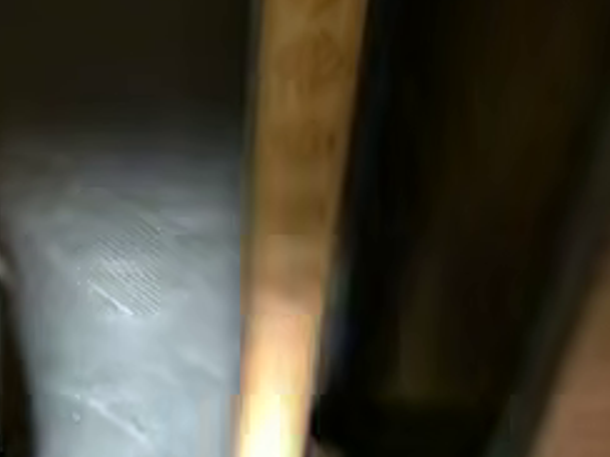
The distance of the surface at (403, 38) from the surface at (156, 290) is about 4 centimeters.
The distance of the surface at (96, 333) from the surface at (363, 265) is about 3 centimeters.
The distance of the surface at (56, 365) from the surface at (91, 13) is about 4 centimeters.
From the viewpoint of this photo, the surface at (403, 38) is 8 centimeters away.
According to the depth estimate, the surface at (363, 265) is 9 centimeters from the camera.
